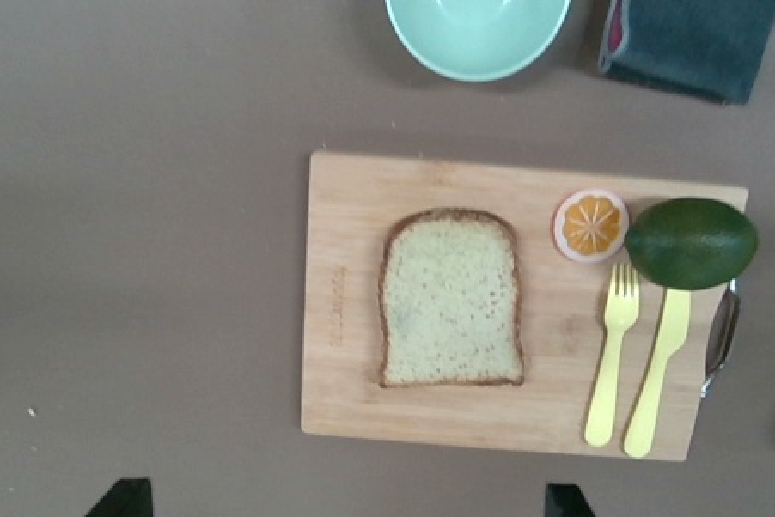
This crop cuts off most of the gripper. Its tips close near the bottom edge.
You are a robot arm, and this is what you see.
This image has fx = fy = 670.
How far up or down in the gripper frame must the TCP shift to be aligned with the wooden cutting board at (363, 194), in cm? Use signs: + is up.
6.7

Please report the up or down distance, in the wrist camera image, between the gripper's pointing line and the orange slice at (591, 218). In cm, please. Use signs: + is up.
4.9

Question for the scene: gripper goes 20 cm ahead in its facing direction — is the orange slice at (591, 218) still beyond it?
Yep.

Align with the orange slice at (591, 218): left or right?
right

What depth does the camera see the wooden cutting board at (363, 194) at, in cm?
50.5

